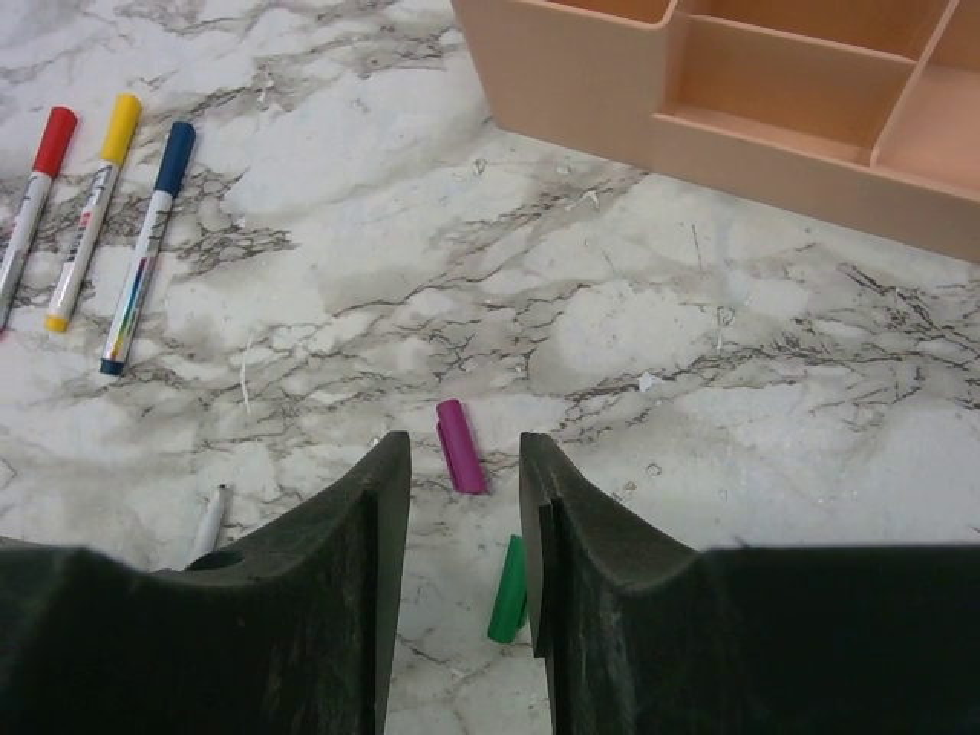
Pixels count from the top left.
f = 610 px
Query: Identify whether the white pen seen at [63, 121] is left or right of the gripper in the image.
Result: My answer: left.
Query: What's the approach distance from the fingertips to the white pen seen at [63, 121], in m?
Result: Looks like 0.260 meters.
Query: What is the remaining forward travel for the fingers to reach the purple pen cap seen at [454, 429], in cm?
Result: The purple pen cap seen at [454, 429]: 6.5 centimeters.
